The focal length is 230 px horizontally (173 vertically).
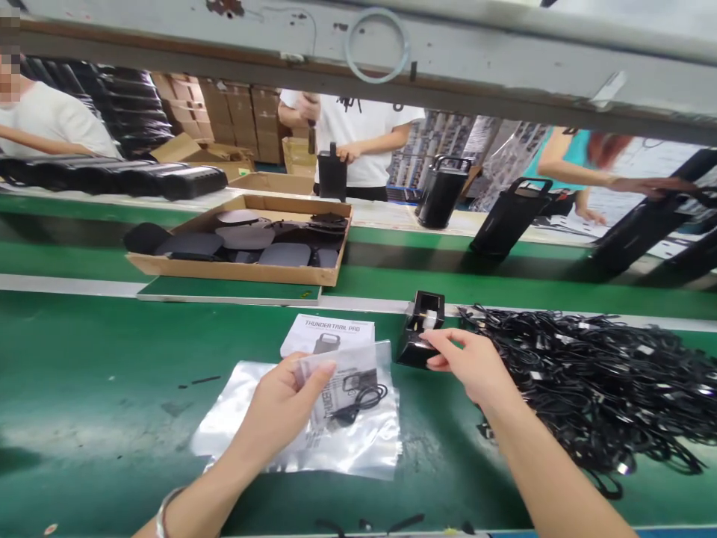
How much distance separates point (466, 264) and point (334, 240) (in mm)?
513

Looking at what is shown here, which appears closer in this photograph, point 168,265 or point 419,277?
point 168,265

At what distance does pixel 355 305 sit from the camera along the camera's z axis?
448 millimetres

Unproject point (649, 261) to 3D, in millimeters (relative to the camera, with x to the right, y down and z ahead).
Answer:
(1150, -39, 831)

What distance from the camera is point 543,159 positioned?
753 mm

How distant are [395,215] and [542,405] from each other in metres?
0.779

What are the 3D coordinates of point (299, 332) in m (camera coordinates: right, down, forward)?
(-0.086, 0.125, 0.354)

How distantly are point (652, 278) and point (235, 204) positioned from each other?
1.453 metres

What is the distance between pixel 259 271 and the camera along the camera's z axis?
0.420 m

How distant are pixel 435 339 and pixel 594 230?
1166 mm

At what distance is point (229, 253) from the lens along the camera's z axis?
18.37 inches

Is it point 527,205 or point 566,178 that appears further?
point 566,178

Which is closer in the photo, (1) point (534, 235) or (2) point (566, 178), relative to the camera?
(2) point (566, 178)

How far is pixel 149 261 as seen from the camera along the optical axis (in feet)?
1.365

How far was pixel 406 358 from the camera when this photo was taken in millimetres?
338

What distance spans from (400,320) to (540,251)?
0.748 meters

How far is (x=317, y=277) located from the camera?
431 mm

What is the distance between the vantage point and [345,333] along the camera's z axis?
1.199ft

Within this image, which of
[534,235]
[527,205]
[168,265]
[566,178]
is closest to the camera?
[168,265]

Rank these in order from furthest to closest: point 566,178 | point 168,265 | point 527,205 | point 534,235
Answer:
point 534,235
point 566,178
point 527,205
point 168,265

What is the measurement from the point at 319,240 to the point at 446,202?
1.575ft

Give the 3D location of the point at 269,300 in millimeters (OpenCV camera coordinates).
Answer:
(-156, 75, 428)

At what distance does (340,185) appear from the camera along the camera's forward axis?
33.47 inches
